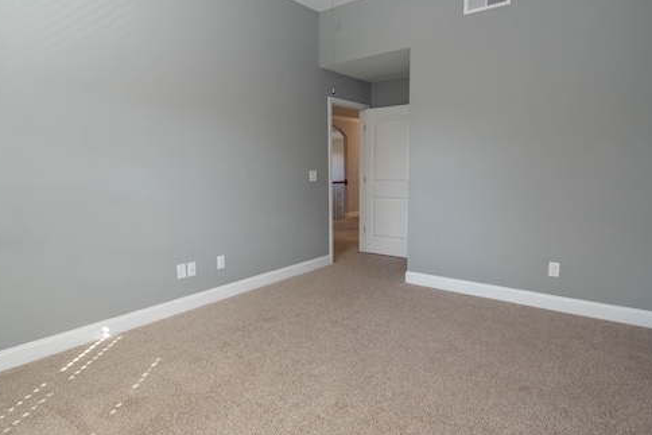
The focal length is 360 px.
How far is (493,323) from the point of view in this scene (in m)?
2.92

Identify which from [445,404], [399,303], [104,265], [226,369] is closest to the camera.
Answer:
[445,404]

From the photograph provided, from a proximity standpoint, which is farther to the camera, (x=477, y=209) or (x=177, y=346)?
(x=477, y=209)

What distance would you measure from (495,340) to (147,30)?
11.5 ft

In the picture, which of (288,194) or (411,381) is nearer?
(411,381)

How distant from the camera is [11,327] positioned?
7.59ft

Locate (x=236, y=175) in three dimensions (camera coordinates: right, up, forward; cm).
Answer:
(-88, 41, 357)

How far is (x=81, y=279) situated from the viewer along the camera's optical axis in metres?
2.60

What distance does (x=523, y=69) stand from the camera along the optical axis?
312 centimetres

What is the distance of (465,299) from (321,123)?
2586mm

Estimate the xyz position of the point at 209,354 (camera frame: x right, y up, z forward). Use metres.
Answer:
(-0.78, -0.92, 2.47)

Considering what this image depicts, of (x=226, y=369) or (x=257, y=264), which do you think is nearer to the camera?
(x=226, y=369)

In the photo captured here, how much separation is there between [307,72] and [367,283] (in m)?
2.53

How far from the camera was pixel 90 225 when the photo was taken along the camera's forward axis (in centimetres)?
261

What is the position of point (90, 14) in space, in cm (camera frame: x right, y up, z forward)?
(-164, 142, 250)

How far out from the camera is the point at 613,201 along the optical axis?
286cm

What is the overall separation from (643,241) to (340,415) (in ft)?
8.70

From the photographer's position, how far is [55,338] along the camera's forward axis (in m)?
2.49

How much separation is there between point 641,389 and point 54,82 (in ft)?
13.1

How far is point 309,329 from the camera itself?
2.85m

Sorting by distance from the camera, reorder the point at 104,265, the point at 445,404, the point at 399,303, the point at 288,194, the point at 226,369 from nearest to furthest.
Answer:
the point at 445,404 → the point at 226,369 → the point at 104,265 → the point at 399,303 → the point at 288,194

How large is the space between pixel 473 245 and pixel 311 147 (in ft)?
6.96

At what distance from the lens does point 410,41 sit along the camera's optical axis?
3677mm
